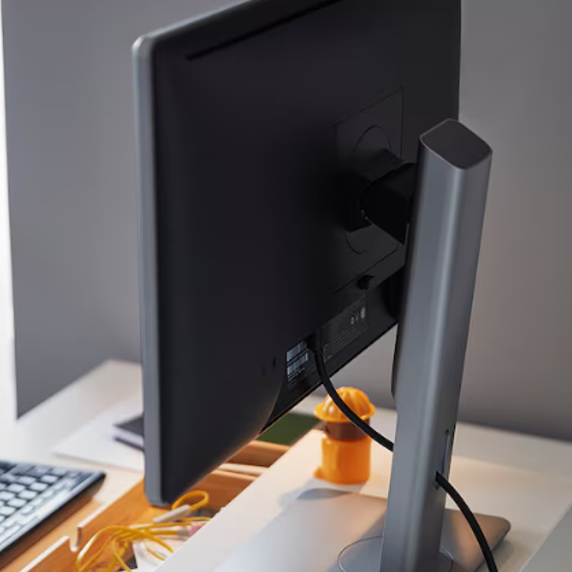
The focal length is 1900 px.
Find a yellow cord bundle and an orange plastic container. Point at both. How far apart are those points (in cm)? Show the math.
Yellow cord bundle: at (137, 534), depth: about 172.4 cm
Orange plastic container: at (344, 439), depth: about 167.6 cm
Difference across the image: about 20.4 cm
Depth difference = 172.4 - 167.6 = 4.8 cm
Straight-line distance = sqrt(difference across the image^2 + depth difference^2) = sqrt(20.4^2 + 4.8^2) = 21.0 cm
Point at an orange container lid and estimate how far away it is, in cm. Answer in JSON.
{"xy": [350, 401], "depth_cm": 168.9}
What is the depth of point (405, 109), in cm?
148.6
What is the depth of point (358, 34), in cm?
140.0
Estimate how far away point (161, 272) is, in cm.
126.3
